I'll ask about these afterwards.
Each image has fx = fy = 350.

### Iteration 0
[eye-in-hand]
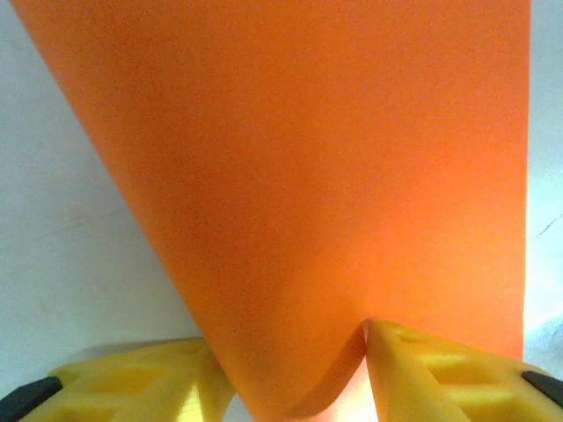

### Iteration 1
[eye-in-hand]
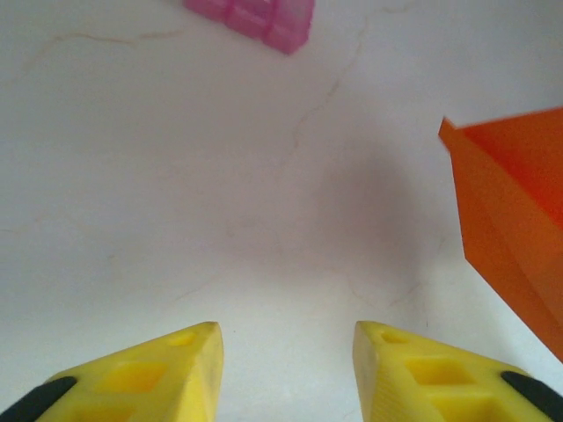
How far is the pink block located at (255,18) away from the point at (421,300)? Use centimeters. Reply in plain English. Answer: Between the pink block located at (255,18) and the point at (421,300), the distance is 25.6 centimeters.
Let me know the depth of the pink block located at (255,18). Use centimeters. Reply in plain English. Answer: The pink block located at (255,18) appears at a camera distance of 23.3 centimeters.
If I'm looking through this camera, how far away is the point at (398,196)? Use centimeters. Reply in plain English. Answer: In camera coordinates, the point at (398,196) has a depth of 29.3 centimeters.
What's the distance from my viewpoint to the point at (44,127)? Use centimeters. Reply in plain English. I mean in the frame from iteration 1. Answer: Looking through the camera, the point at (44,127) is about 19.2 centimeters away.
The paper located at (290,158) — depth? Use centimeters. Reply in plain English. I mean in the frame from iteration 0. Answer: The camera sees the paper located at (290,158) at a depth of 7.0 centimeters.
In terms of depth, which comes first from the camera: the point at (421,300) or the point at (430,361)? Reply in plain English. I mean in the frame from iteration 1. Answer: From the camera's viewpoint, the closer of the point at (421,300) and the point at (430,361) is the point at (430,361).
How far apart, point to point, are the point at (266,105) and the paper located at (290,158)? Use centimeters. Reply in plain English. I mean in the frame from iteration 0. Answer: Measured point to point, the point at (266,105) and the paper located at (290,158) are 1.2 centimeters apart.
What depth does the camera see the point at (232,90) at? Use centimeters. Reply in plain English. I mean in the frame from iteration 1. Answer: The camera sees the point at (232,90) at a depth of 24.0 centimeters.
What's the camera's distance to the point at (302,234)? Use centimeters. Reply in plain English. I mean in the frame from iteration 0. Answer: The estimated depth of the point at (302,234) from the camera is 7.7 centimeters.
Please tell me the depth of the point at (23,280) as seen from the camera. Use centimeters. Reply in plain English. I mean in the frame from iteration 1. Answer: The camera depth at the point at (23,280) is 18.2 centimeters.
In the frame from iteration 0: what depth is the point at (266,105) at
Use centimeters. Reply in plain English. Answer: The point at (266,105) has a depth from the camera of 6.5 centimeters.
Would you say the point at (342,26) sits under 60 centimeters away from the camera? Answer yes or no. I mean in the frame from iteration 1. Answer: yes
